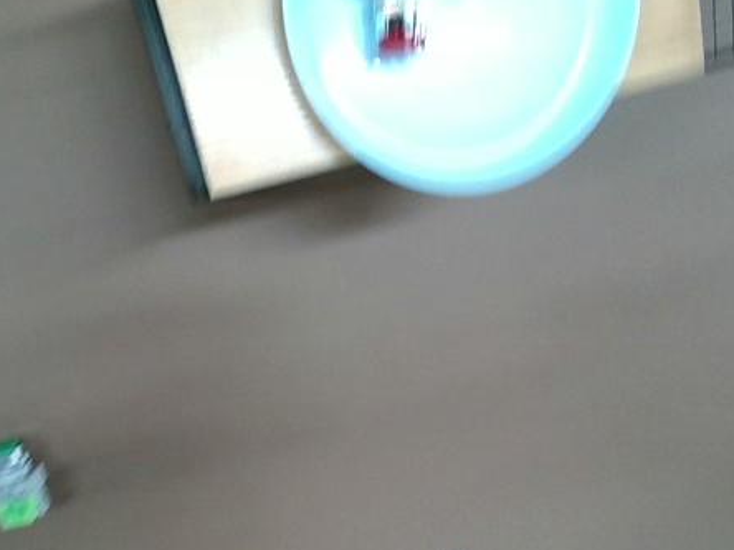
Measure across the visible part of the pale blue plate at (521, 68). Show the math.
Actual size ≈ 17.8 cm
Edges: (291, 61), (629, 61)
Apparent size = 629 - 291 = 338 px
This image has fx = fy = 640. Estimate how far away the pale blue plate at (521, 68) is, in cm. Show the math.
Depth = focal length * actual size / apparent size = 640 * 17.8 / 338 = 33.7 cm
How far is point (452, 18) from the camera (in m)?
0.33
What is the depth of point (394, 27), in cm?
31.1
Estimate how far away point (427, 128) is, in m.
0.34
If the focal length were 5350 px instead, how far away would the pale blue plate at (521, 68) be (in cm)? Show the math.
Depth = focal length * actual size / apparent size = 5350 * 17.8 / 338 = 281.7 cm
